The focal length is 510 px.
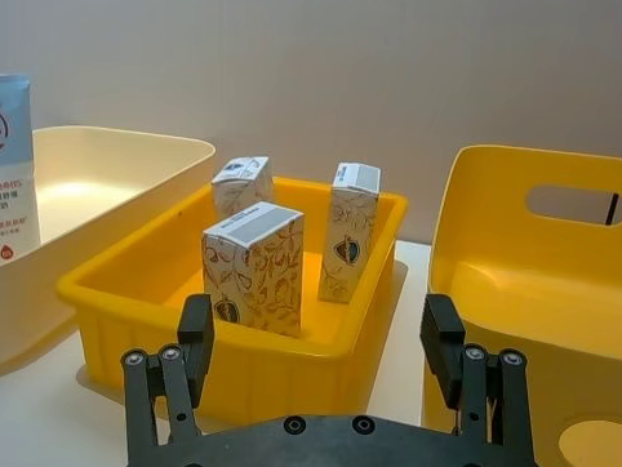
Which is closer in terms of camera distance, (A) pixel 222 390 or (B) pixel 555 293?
(A) pixel 222 390

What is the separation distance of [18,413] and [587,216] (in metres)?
0.48

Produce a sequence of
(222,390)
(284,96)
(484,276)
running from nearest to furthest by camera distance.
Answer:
(222,390) → (484,276) → (284,96)

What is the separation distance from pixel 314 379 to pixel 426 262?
0.869 feet

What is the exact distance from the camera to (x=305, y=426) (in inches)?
4.85

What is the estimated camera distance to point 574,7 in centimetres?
41.1

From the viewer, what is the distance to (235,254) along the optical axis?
0.28m

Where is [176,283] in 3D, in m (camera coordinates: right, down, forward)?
(-0.111, 0.041, 0.416)

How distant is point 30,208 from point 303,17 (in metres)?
0.30

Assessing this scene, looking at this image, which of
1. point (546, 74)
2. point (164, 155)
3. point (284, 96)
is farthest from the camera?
point (164, 155)

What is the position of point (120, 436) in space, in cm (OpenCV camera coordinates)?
(-10.8, 11.5, 28.7)

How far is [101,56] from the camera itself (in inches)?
22.49

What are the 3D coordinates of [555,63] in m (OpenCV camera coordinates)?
(0.208, -0.145, 0.432)

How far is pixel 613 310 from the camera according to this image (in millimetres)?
436

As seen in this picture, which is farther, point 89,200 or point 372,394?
point 89,200

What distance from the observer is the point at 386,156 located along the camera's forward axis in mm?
512

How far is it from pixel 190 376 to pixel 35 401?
21.6 centimetres

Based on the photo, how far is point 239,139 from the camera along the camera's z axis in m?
0.56

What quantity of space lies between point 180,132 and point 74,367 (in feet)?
1.05

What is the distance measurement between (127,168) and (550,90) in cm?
46.6

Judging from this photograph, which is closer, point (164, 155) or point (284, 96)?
point (284, 96)

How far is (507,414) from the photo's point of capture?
0.14 meters

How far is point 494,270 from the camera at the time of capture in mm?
485
